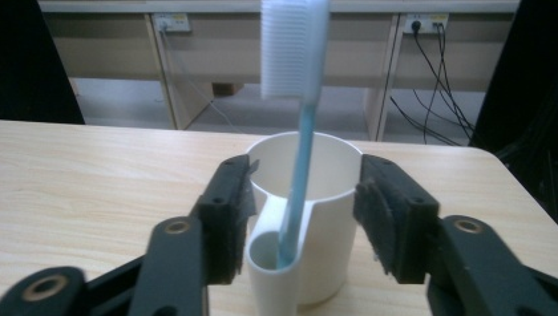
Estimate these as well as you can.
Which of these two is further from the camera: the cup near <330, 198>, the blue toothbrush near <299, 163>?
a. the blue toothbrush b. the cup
b.
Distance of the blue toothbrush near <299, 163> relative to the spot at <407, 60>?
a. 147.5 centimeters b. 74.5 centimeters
a.
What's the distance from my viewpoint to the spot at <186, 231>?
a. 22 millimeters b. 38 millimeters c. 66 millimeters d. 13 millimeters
c.
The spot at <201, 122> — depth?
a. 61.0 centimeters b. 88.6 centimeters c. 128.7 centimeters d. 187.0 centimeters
d.
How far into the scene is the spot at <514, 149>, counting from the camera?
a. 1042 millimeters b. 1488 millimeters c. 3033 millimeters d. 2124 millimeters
a.
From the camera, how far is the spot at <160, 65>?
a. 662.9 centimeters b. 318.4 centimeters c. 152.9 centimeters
c.
